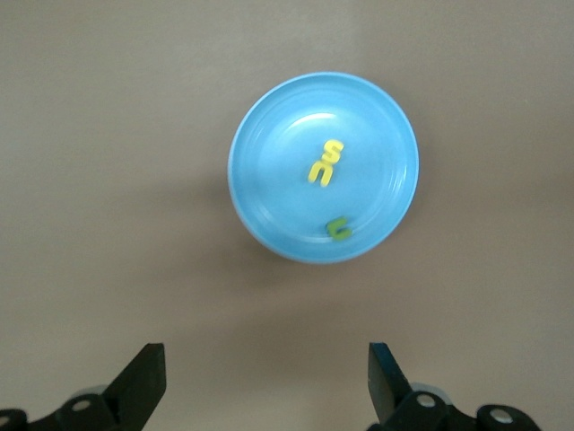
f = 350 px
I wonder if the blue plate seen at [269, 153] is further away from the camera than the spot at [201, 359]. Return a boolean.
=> False
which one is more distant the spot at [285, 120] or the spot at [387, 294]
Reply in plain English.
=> The spot at [387, 294], by depth.
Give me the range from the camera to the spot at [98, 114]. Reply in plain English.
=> Roughly 35.0 cm from the viewpoint.
